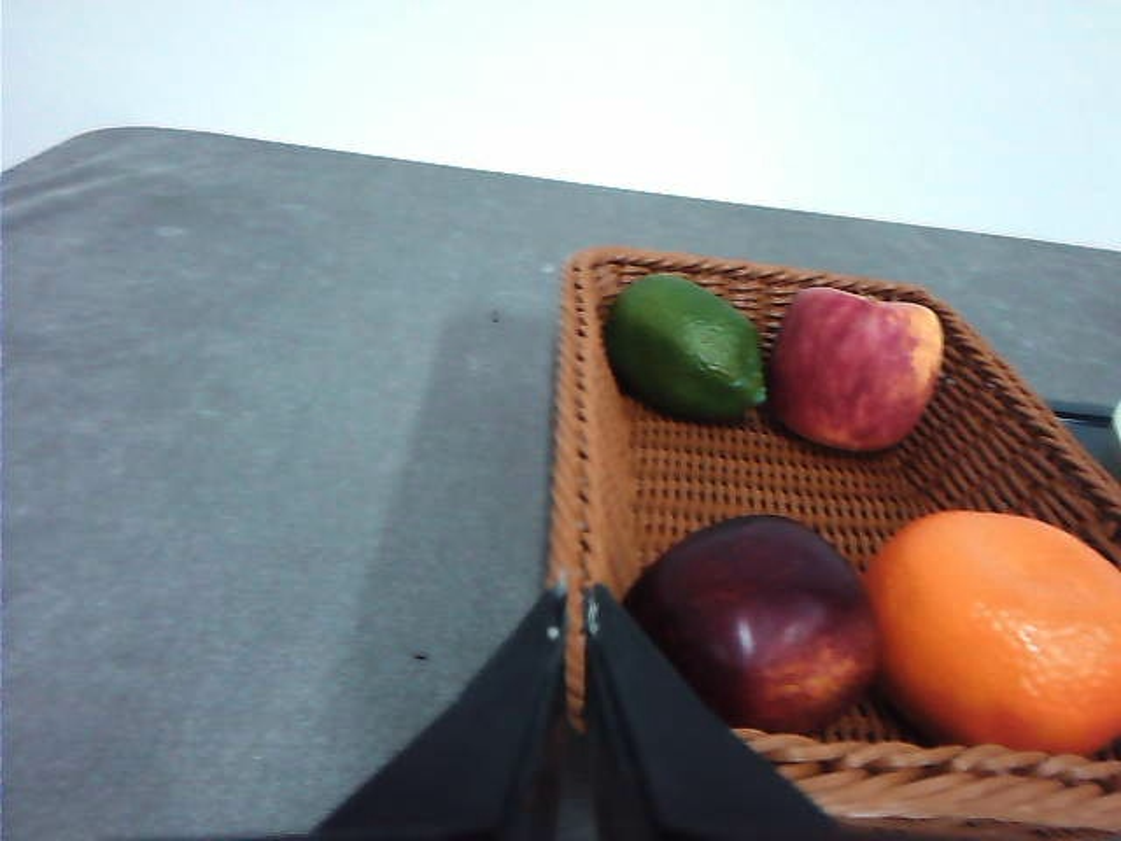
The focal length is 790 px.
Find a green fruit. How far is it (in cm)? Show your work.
Pixel: (683, 349)
Edges: (612, 311), (764, 395)
Apparent size = √((764 − 612)² + (395 − 311)²) = 174 px
True size ≈ 7.9 cm
Depth = focal length × true size / apparent size = 790 × 7.9 / 174 = 35.9 cm
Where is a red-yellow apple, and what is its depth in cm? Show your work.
Pixel: (853, 360)
Edges: (771, 356), (935, 386)
Apparent size = √((935 − 771)² + (386 − 356)²) = 167 px
True size ≈ 6.9 cm
Depth = focal length × true size / apparent size = 790 × 6.9 / 167 = 32.6 cm
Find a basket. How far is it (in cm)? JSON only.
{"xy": [643, 477], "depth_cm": 33.4}
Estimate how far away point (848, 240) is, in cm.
67.6
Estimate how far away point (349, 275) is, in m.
0.484
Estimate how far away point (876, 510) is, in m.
0.338
